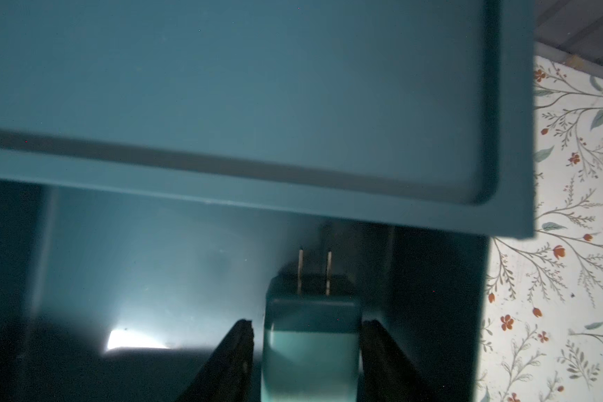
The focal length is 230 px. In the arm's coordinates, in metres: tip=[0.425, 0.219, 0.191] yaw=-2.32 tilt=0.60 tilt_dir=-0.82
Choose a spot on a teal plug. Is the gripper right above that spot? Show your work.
Teal plug: pixel (310, 348)
Where the gripper would land: (313, 333)
Gap right in the image: about -0.002 m
Gap up in the image: about -0.003 m
Image right, in the arm's axes = (cos(yaw), sin(yaw)) = (cos(-2.32), sin(-2.32)) = (-0.681, -0.732)
Image up, in the arm's axes = (-sin(yaw), cos(yaw)) = (0.732, -0.681)
Move = gap right * image right + gap up * image up = -0.002 * (-0.681, -0.732) + (-0.003) * (0.732, -0.681) = (-0.001, 0.004) m
Target = tip + move = (0.425, 0.219) + (-0.001, 0.004) = (0.424, 0.223) m
Distance to move = sqrt((-0.001)^2 + 0.004^2) = 0.004 m
Lined up (within 0.02 m)? 0.004 < 0.02, so yes
